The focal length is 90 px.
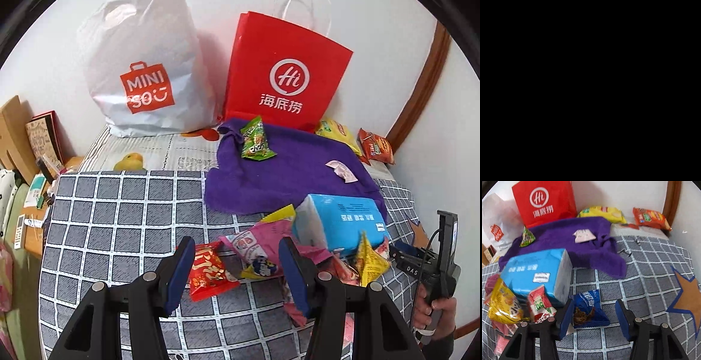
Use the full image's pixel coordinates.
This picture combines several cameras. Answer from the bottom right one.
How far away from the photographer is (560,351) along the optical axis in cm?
9.9

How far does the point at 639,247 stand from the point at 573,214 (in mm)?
266

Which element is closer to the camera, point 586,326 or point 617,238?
point 586,326

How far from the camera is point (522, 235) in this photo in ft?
0.868

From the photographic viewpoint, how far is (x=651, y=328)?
0.057m

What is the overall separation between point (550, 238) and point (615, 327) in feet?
1.013

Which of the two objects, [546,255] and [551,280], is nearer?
[551,280]

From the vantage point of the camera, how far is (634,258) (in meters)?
0.198

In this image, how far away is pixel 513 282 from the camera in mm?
119

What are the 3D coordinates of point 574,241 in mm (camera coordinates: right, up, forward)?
(-46, 81, 253)

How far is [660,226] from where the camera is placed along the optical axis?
12.23 inches

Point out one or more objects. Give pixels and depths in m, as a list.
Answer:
- dark blue snack packet (589, 309): 0.130 m
- red-and-green packet (540, 304): 0.099 m

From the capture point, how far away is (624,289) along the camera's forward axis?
0.160 meters

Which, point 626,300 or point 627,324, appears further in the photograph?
point 626,300

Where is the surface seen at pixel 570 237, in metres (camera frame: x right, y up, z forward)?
(-0.064, 0.098, 0.270)

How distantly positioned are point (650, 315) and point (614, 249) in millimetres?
144

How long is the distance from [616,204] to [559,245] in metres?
0.331

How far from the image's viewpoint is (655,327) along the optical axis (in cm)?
5.7
